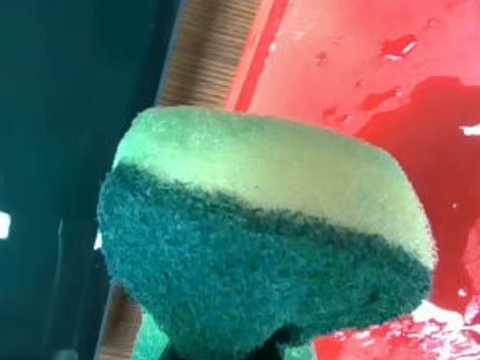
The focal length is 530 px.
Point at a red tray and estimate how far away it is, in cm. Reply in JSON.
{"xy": [446, 42], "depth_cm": 22.4}
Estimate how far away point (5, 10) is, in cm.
19.9
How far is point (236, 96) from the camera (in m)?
0.212
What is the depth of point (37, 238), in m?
0.244
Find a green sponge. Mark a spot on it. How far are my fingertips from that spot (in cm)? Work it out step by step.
Where the fingertips would meet: pixel (218, 353), depth ~ 9.5 cm
Green sponge: pixel (267, 244), depth ~ 7.4 cm
Forward = object depth - fingertip depth = 7.4 - 9.5 = -2.1 cm
Right of the fingertips ~ 0.7 cm
Down from the fingertips ~ -2.3 cm
Total distance = sqrt(forward**2 + right**2 + down**2) = sqrt((-2.1)**2 + 0.7**2 + (-2.3)**2) = 3.2 cm
